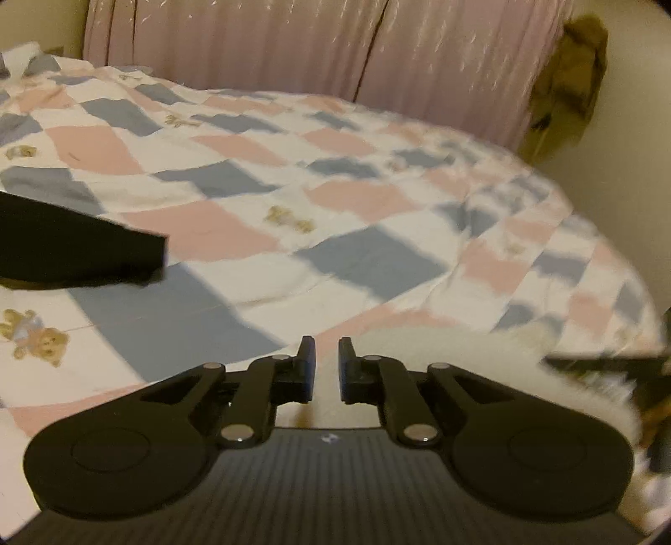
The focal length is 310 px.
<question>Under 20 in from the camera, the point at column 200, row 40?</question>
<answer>No.</answer>
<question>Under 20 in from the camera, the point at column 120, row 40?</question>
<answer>No.</answer>
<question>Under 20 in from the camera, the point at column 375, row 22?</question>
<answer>No.</answer>
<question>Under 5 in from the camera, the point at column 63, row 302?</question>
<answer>No.</answer>
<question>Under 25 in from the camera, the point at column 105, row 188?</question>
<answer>Yes.</answer>
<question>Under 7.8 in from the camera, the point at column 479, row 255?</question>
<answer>No.</answer>
